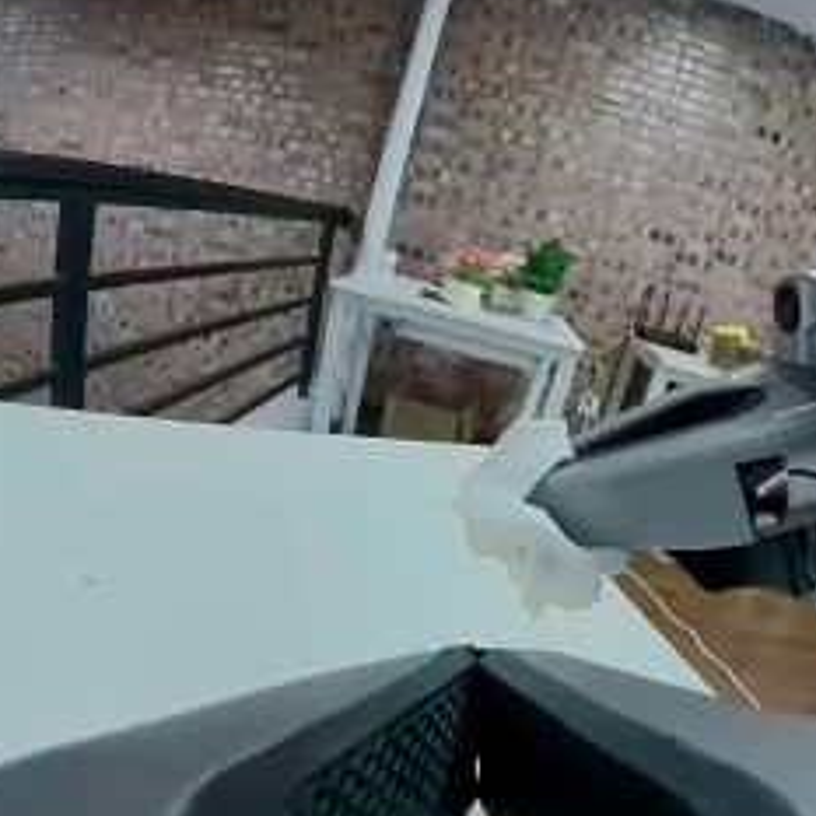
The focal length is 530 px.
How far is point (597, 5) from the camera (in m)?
2.043
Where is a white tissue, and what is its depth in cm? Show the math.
Pixel: (555, 572)
Opposite edges: (498, 446), (578, 606)
Size in pixels = √((578 - 498)² + (606 - 446)²) = 179 px
Real size ≈ 6.2 cm
Distance = focal length × real size / size in pixels = 530 × 6.2 / 179 = 18.4 cm
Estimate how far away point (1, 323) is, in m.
2.624
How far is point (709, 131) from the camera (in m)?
2.172
